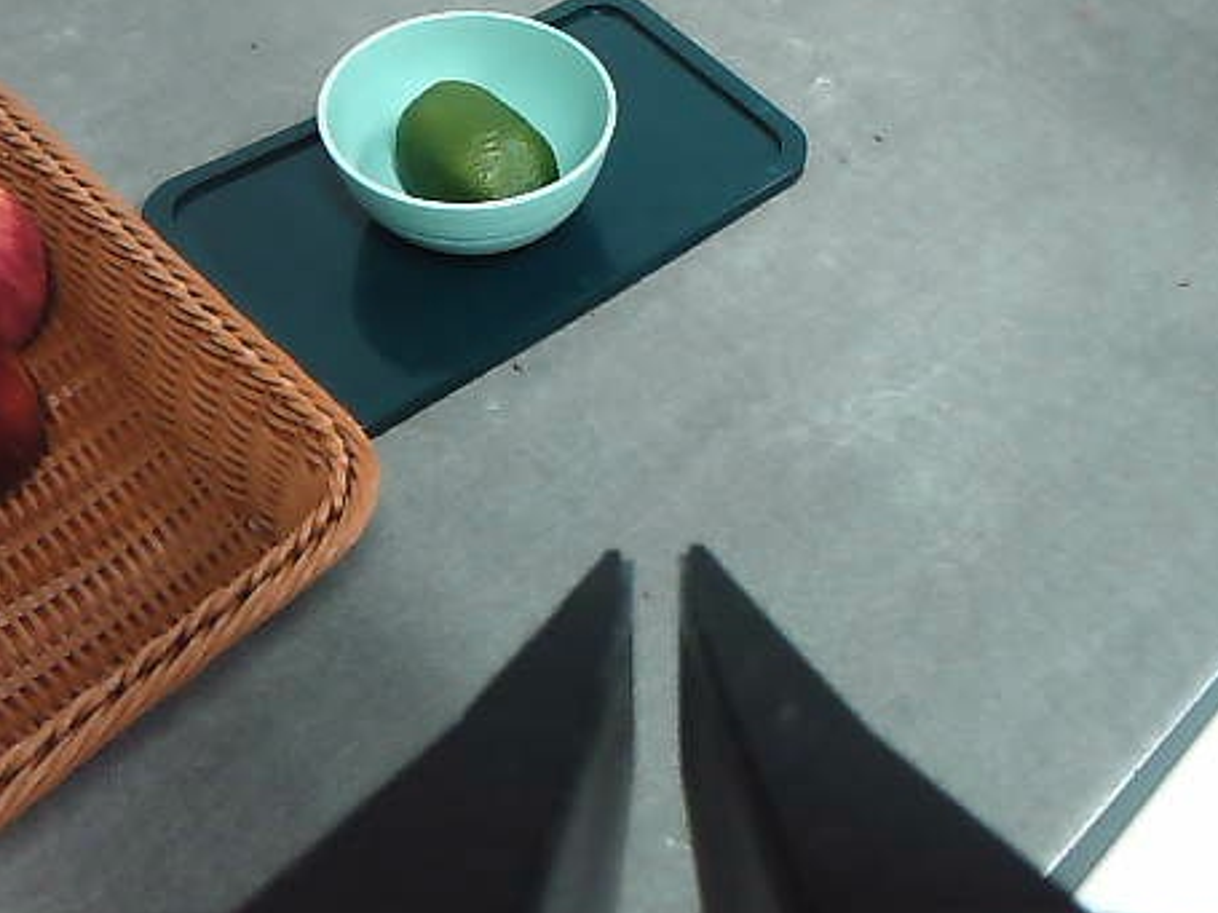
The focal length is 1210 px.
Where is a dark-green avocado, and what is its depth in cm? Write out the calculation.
Location: (475, 145)
Opposite edges: (394, 141), (547, 141)
Apparent span = 547 - 394 = 153 px
Real span ≈ 6.4 cm
Depth = focal length * real span / apparent span = 1210 * 6.4 / 153 = 50.6 cm
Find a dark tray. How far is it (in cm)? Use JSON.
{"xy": [691, 156], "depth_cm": 55.6}
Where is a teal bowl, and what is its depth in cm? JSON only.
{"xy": [373, 81], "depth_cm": 50.9}
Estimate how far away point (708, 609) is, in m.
0.11
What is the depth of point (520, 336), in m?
0.49
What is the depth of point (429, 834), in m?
0.07
